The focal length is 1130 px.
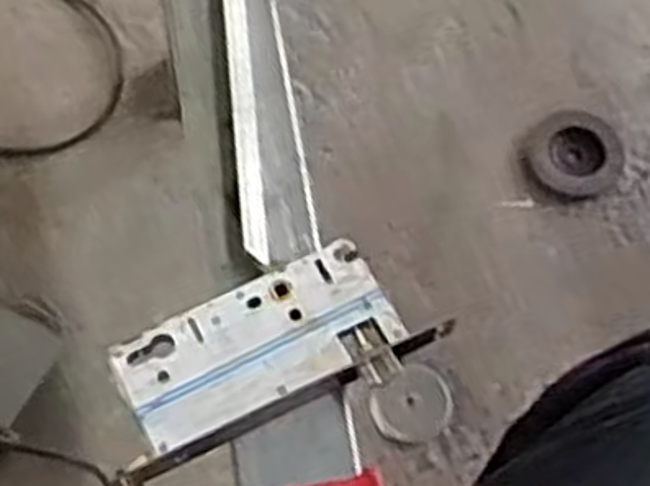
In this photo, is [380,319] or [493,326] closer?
[380,319]

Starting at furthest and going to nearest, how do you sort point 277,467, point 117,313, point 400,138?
point 400,138 → point 117,313 → point 277,467

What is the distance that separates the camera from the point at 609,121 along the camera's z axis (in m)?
1.212

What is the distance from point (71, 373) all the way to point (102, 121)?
0.287 metres

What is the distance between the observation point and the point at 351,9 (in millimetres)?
1274

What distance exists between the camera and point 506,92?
48.43 inches

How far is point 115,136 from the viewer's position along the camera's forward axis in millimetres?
1184

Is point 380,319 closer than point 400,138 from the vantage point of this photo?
Yes

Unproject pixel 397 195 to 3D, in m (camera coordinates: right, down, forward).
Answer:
(0.073, -0.049, 1.174)

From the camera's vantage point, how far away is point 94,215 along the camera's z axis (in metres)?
1.139

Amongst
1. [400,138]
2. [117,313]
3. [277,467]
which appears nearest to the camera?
[277,467]

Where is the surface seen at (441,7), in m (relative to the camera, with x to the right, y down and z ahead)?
(0.129, -0.264, 1.289)

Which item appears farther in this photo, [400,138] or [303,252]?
[400,138]

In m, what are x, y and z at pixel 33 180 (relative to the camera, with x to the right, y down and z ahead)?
(-0.301, -0.064, 1.155)

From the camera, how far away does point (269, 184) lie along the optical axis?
0.772 meters

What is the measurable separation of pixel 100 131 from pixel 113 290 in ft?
0.623

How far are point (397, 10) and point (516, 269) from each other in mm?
333

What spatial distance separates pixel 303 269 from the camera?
74.3cm

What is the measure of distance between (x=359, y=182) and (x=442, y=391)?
0.236 meters

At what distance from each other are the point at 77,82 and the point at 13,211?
164 mm

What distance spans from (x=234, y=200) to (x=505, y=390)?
43.4cm

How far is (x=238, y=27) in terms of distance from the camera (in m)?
0.814

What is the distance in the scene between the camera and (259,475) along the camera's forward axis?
2.308 feet
